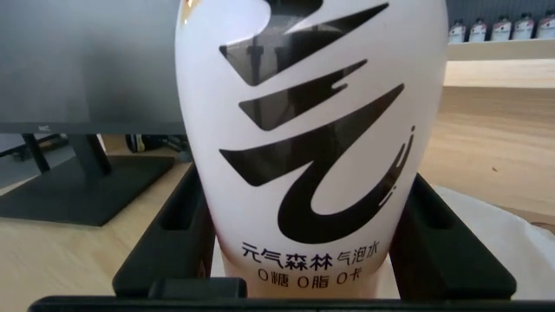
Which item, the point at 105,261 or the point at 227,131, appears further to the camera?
the point at 105,261

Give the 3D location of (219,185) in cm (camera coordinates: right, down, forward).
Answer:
(-1.4, 0.8, 7.3)

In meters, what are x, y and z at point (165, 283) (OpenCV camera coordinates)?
(-0.024, 0.028, 0.062)

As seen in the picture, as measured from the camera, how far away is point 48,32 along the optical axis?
1.267ft

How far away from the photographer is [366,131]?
60mm

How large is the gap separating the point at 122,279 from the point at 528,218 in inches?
15.48

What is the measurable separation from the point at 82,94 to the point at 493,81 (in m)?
0.463

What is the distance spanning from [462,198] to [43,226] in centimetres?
54.7

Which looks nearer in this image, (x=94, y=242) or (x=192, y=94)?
(x=192, y=94)

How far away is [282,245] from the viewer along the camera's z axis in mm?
75

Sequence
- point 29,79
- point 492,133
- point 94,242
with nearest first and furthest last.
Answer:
1. point 492,133
2. point 94,242
3. point 29,79

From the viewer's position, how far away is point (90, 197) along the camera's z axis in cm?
42.9

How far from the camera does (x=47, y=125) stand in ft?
1.377

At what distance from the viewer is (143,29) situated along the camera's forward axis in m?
0.340

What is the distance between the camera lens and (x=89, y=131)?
0.396m

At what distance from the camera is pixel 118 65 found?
0.360 m

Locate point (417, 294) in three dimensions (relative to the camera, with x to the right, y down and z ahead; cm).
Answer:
(3.9, 3.8, 7.8)

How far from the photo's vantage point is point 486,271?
0.219 feet

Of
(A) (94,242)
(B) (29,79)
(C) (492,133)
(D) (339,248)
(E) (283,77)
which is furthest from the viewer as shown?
(B) (29,79)

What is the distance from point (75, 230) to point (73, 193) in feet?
0.331

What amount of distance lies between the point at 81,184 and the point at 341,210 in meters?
0.527

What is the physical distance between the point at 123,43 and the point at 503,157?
45.9 cm
